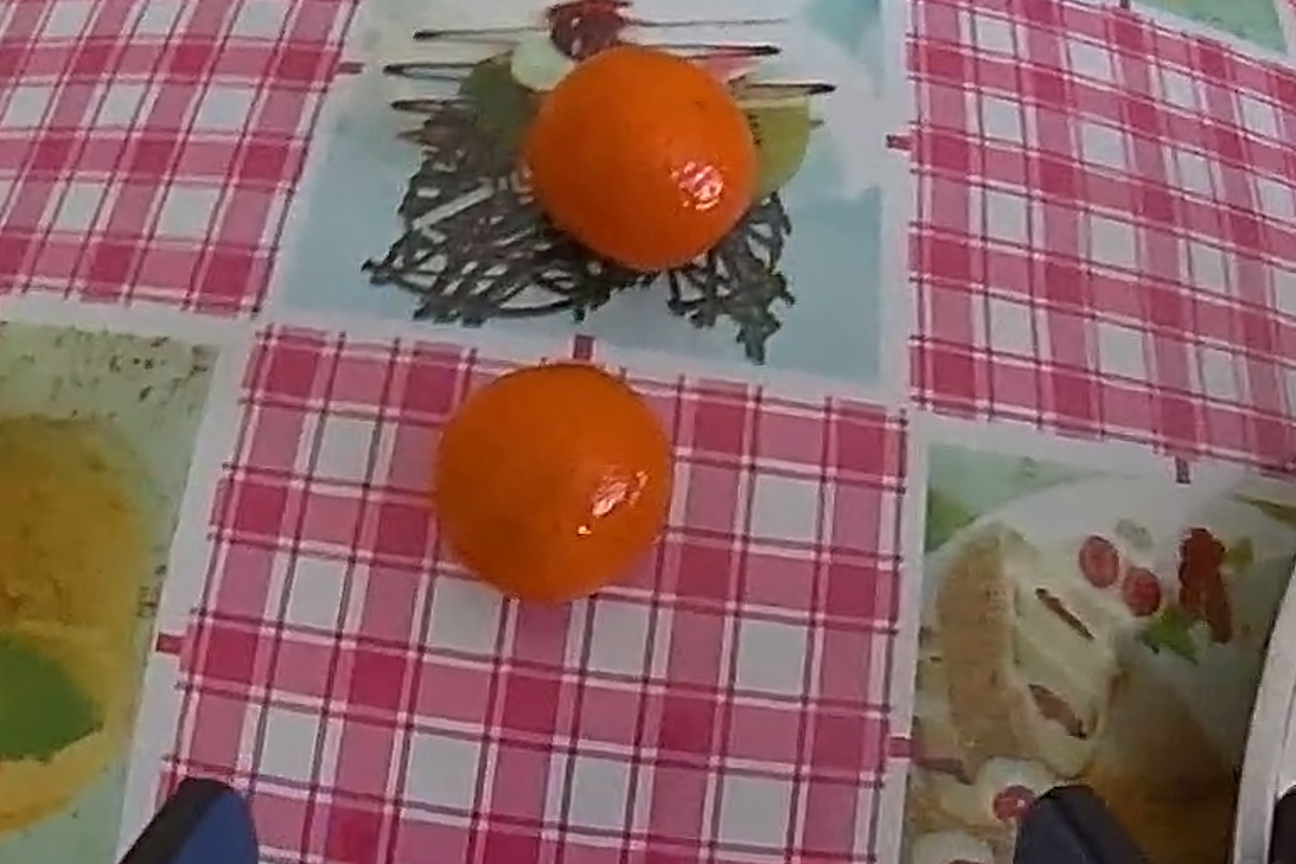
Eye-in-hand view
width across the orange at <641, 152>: 39 mm
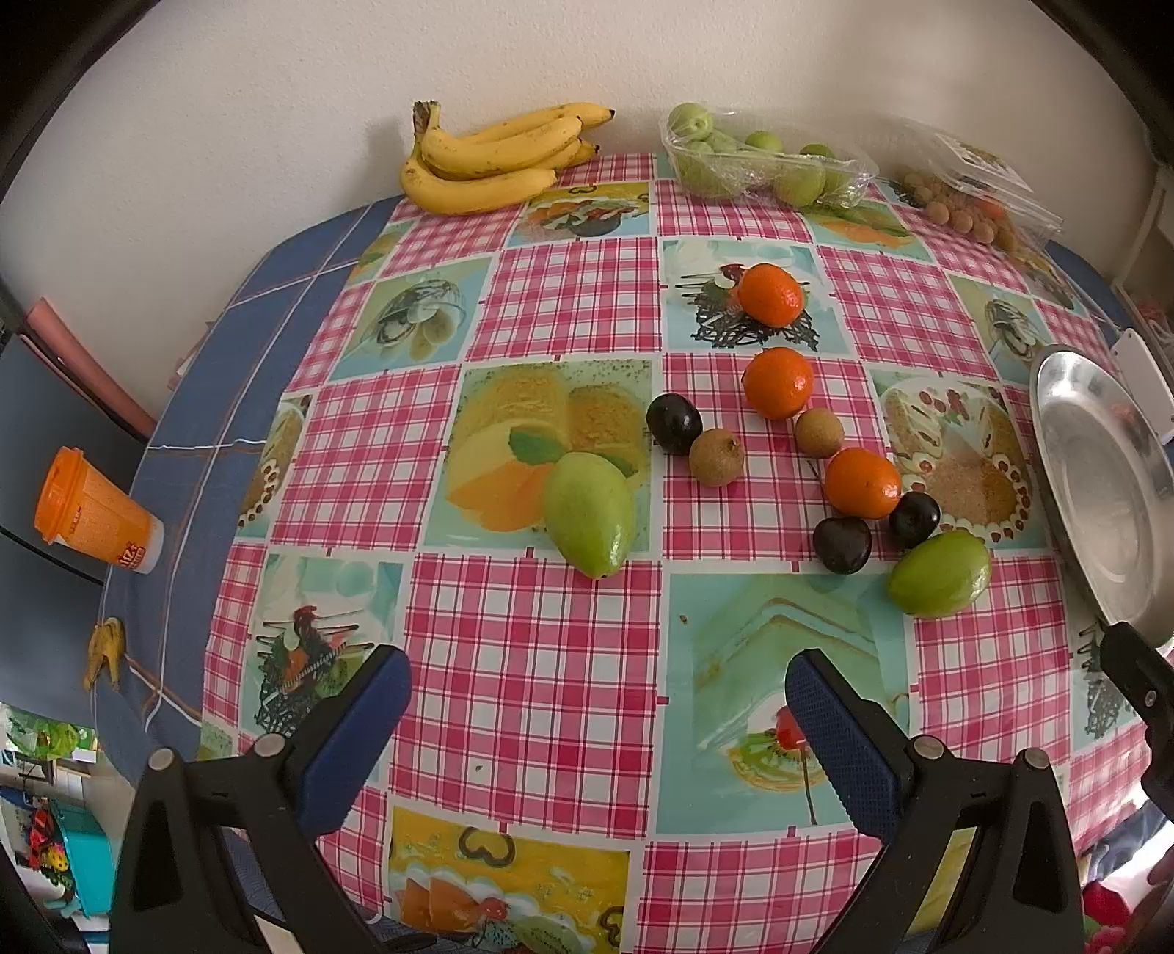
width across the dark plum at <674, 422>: 27 mm
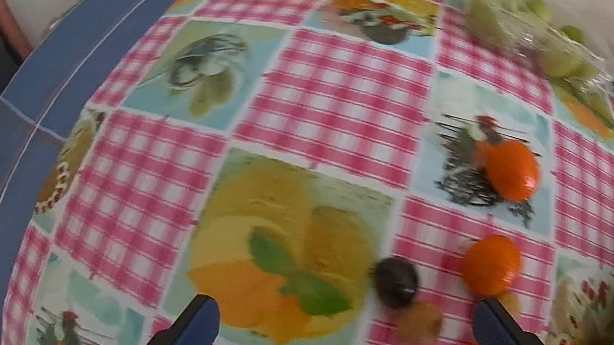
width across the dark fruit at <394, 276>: 23 mm
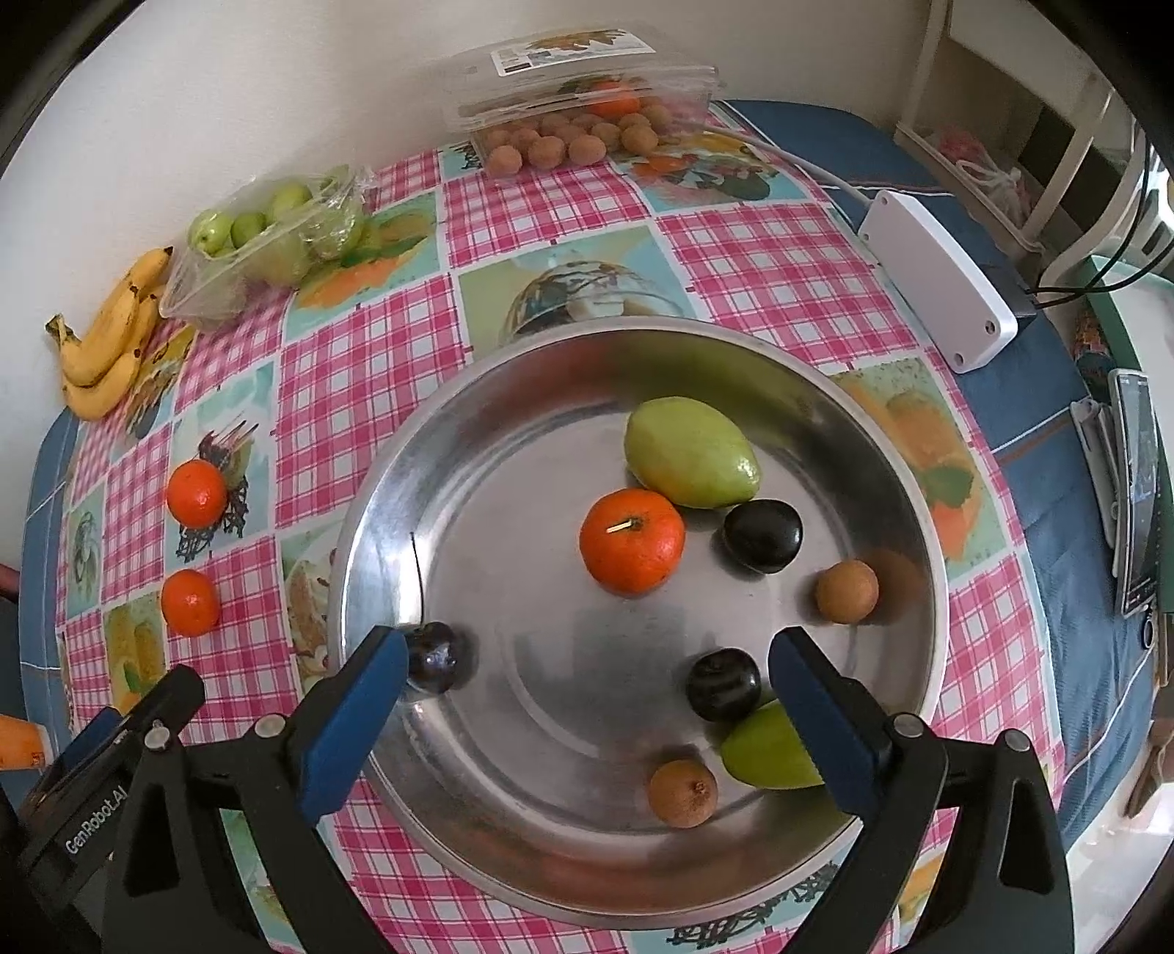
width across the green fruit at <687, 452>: 47 mm
